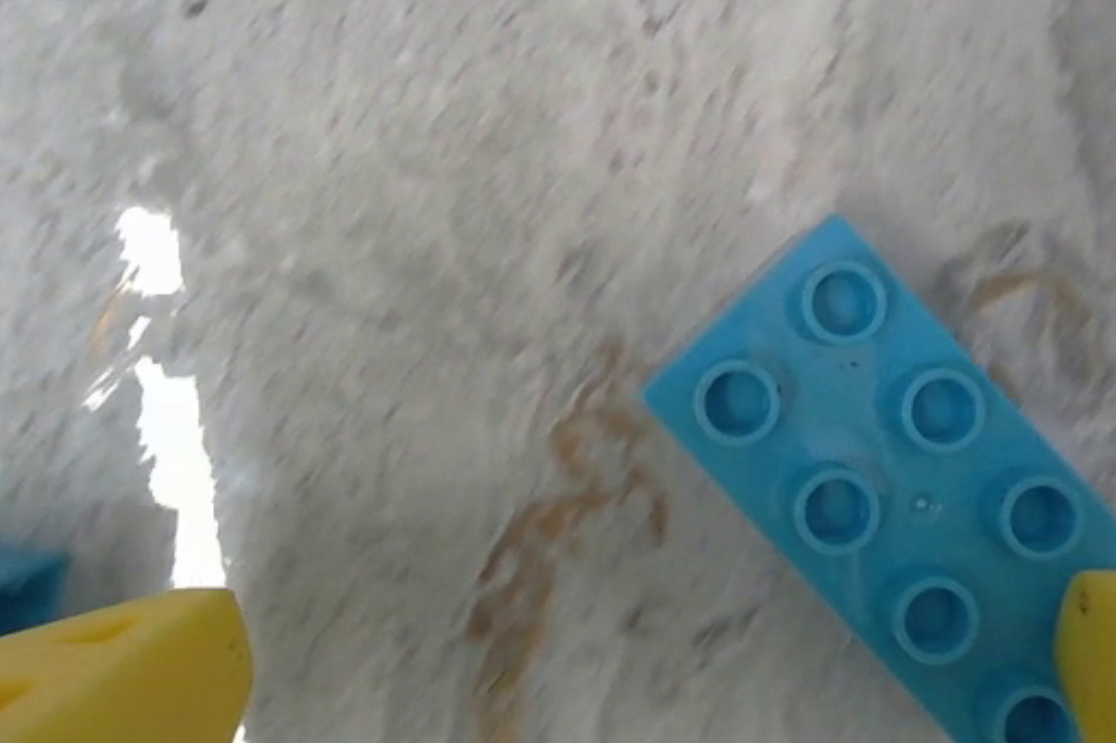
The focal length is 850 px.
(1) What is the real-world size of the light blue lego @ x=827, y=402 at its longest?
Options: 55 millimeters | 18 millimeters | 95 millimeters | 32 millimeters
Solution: 55 millimeters
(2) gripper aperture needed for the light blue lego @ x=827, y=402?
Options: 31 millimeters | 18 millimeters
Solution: 31 millimeters
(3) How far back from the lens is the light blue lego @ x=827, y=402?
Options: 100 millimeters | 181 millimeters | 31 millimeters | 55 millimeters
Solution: 100 millimeters
